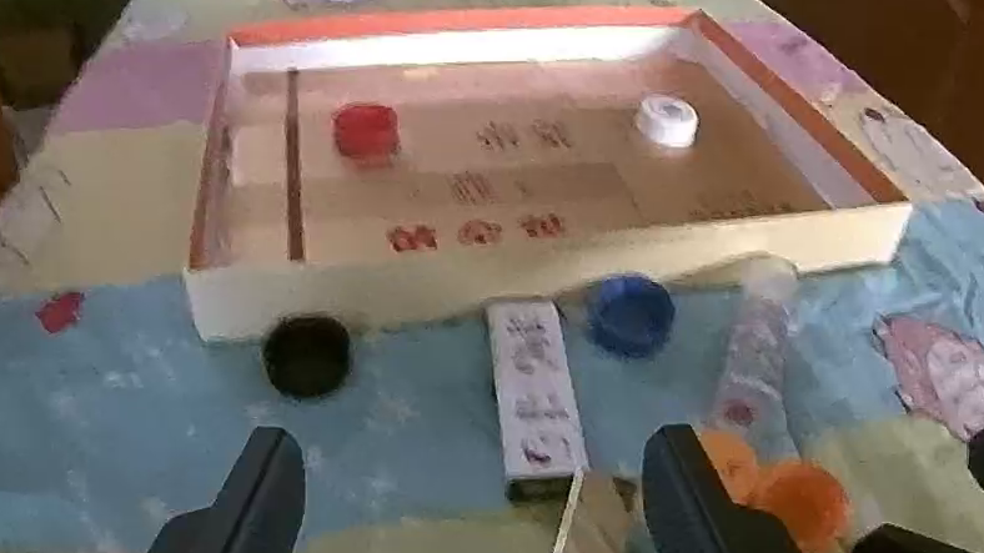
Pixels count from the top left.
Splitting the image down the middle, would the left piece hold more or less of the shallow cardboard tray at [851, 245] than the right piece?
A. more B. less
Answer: B
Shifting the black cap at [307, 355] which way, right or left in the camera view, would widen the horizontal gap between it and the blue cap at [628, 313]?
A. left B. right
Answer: A
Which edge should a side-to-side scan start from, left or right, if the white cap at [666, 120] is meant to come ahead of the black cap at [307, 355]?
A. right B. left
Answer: A
